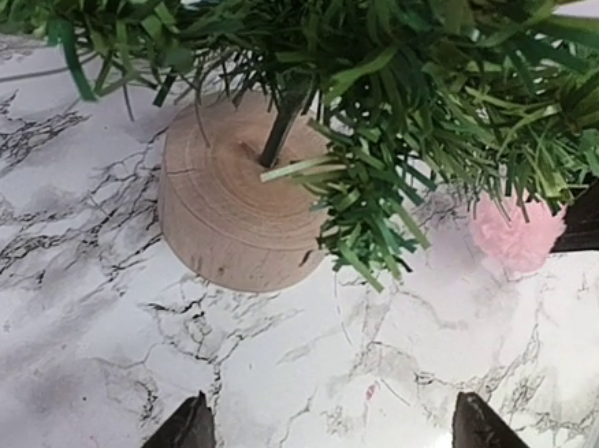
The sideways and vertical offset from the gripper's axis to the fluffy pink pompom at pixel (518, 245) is 10 centimeters to the right and 5 centimeters down.
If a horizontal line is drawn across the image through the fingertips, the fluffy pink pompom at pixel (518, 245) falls above it.
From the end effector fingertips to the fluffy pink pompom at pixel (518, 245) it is 18 centimeters.
